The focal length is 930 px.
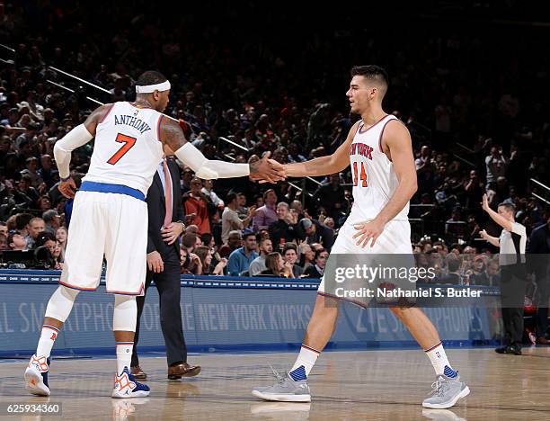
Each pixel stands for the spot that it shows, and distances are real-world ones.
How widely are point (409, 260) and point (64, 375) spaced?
342 centimetres

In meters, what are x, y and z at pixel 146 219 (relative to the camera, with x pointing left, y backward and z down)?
(0.94, -6.88, 0.07)

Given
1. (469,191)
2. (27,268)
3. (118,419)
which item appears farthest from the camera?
(469,191)

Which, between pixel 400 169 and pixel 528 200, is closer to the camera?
pixel 400 169

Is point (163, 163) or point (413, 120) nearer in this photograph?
point (163, 163)

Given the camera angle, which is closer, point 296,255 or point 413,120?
point 296,255

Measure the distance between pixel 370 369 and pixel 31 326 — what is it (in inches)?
155

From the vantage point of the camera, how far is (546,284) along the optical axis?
1680 cm

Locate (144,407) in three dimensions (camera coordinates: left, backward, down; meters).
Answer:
(0.86, -6.18, 1.30)

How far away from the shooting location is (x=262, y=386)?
8102 mm

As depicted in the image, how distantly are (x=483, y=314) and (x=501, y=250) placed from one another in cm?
250

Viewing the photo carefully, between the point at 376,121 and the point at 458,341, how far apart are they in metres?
9.26

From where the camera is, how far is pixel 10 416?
18.5ft

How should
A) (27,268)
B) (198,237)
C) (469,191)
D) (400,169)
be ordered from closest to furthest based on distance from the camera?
(400,169), (27,268), (198,237), (469,191)

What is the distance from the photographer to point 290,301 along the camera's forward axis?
542 inches

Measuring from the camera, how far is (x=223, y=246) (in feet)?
48.5

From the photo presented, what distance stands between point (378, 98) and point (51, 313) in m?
2.99

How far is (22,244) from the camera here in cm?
1172

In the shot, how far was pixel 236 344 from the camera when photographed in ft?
42.8

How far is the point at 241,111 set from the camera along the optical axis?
74.1 ft

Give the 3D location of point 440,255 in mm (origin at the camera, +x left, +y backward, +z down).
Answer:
(-3044, -17156, 817)

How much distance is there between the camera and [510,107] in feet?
89.9

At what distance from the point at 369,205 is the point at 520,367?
4981 mm
